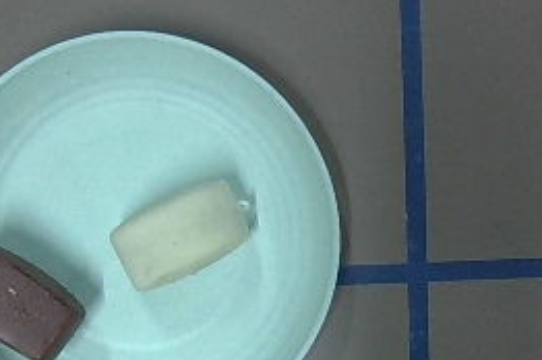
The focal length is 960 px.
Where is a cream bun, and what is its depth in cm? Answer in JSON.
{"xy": [176, 234], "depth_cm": 44.7}
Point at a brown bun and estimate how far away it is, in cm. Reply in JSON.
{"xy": [13, 298], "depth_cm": 44.5}
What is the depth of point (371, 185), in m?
0.486
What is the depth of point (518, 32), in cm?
48.0
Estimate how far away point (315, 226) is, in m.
0.471
